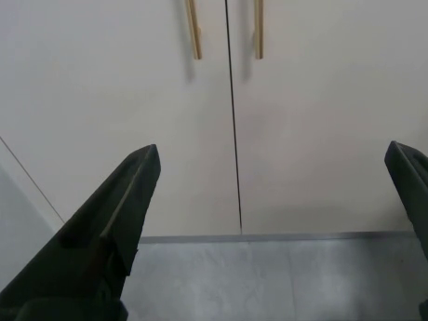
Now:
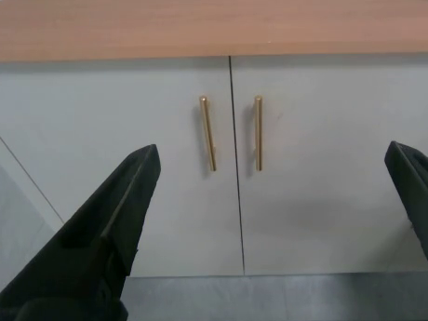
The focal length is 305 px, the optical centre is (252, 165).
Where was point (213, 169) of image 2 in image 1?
[198, 58]
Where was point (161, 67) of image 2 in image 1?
out of view
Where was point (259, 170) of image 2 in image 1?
[258, 60]
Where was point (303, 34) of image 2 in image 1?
out of view
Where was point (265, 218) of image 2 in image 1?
[267, 143]
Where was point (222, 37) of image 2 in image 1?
out of view
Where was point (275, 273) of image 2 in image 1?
[279, 230]
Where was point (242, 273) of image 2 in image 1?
[239, 232]
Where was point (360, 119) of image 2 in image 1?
out of view
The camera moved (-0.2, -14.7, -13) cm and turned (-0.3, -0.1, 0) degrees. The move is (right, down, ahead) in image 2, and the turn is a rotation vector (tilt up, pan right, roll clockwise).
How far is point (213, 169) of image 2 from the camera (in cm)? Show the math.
Match in image 1: (198, 58)
Lens distortion: small
Corrected for the turn = (198, 58) rotated by (0.3, 0.1, 0) degrees = (198, 56)
Parallax in y = 56 − 169 = -113 px
Pixels from centre = 56 − 165 = -109 px
Depth = (focal length × move down − pixels from centre × move ahead) ÷ parallax = (305 × (-14.7) − (-109) × (-13)) ÷ (-113) = (-4483.5 − 1417) ÷ (-113) = -5900.5 ÷ (-113) = 52.2 cm
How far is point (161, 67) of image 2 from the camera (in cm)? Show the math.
Match in image 1: out of view, so can't triangulate
Depth by eye ≈ 39.3 cm
